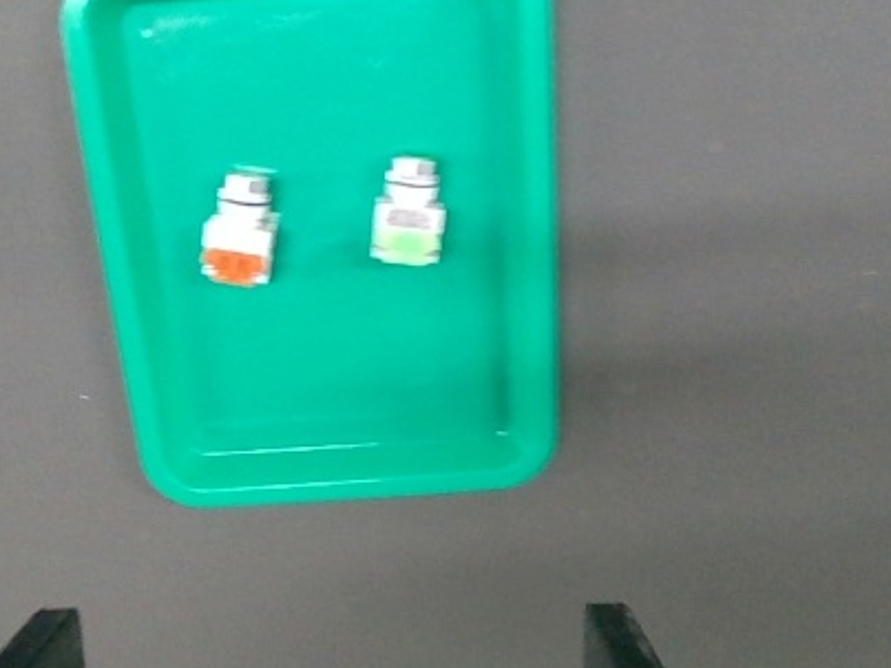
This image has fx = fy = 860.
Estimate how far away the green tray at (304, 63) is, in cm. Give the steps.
Real size ≈ 26.3 cm
Edge pixels: (100, 237), (552, 202)
Size in the image = √((552 - 100)² + (237 - 202)²) = 453 px
Depth = focal length · real size / size in the image = 860 · 26.3 / 453 = 49.9 cm
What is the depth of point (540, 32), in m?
0.461
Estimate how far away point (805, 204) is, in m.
0.520
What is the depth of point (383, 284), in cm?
53.7
